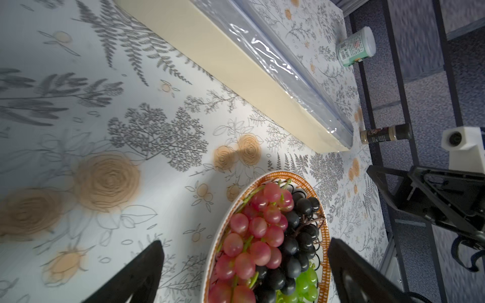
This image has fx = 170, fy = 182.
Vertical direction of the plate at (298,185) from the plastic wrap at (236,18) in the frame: down
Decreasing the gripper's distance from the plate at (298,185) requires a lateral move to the right.
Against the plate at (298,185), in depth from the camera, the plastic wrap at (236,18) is closer.
